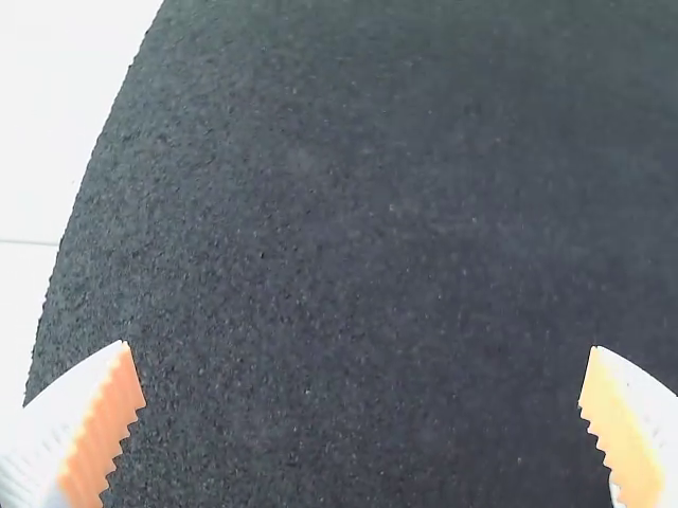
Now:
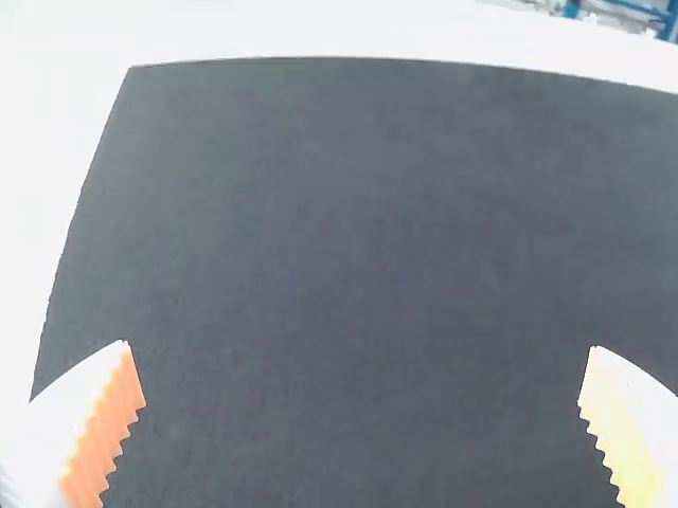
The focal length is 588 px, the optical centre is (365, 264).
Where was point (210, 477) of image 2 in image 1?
[356, 229]
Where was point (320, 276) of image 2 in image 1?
[499, 29]
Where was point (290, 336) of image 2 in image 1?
[468, 78]
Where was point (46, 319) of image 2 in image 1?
[145, 49]
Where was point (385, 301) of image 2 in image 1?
[573, 65]
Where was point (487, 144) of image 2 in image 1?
out of view
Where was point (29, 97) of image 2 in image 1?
out of view
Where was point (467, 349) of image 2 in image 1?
[663, 133]
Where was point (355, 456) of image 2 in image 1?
[551, 223]
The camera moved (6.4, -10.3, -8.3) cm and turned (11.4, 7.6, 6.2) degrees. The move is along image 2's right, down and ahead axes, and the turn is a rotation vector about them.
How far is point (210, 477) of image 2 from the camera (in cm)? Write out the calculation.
Same point in image 1: (356, 229)
Lens distortion: too large to triangulate
Depth ≈ 36.1 cm
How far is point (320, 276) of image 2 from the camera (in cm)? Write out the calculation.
Same point in image 1: (499, 29)
Lens distortion: too large to triangulate
Depth ≈ 48.3 cm
